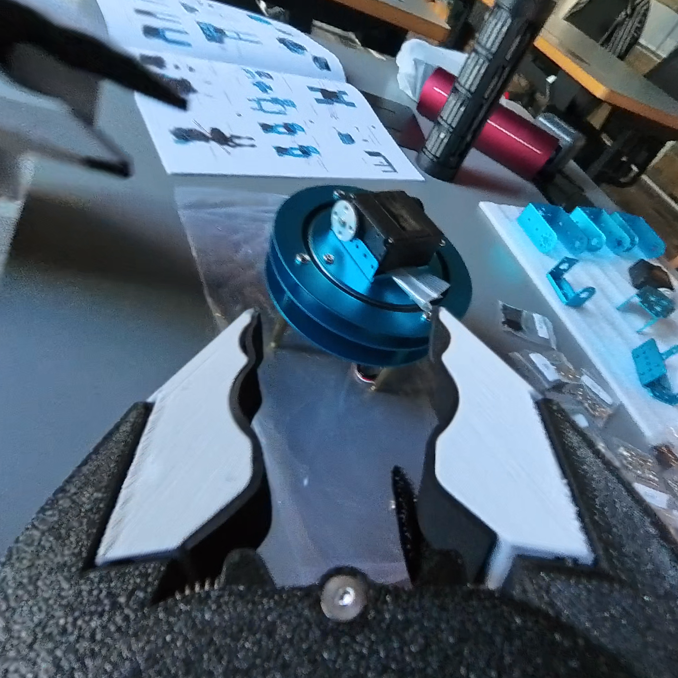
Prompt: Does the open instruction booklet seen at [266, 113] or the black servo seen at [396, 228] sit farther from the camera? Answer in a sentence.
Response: Of the open instruction booklet seen at [266, 113] and the black servo seen at [396, 228], the one with the larger depth is the open instruction booklet.

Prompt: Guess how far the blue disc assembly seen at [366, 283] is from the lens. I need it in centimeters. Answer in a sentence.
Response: The camera depth at the blue disc assembly seen at [366, 283] is 20.1 centimetres.

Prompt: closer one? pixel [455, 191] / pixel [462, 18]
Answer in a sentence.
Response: Of pixel [462, 18] and pixel [455, 191], the one nearer the lens is pixel [455, 191].

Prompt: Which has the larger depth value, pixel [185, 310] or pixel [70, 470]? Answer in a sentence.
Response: Measured from the camera, the farther of pixel [185, 310] and pixel [70, 470] is pixel [185, 310].

